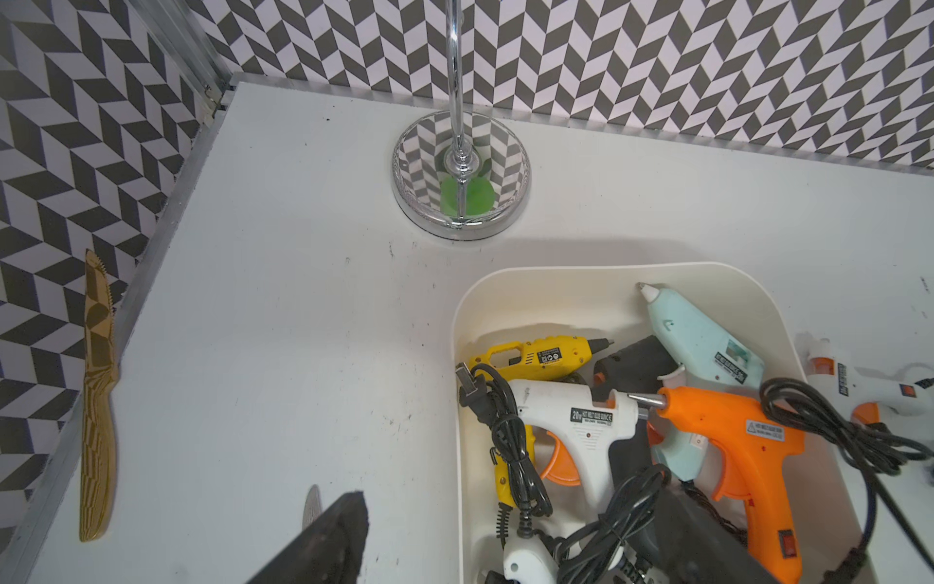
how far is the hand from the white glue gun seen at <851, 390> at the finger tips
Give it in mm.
389 millimeters
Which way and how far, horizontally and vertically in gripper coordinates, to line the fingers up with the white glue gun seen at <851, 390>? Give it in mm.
right by 333 millimeters and down by 110 millimeters
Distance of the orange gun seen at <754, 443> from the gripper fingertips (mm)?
232 millimeters
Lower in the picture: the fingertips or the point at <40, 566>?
the point at <40, 566>
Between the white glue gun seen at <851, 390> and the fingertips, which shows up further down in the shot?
the fingertips
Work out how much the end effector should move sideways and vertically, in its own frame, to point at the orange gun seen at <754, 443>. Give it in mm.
right by 188 millimeters and down by 95 millimeters
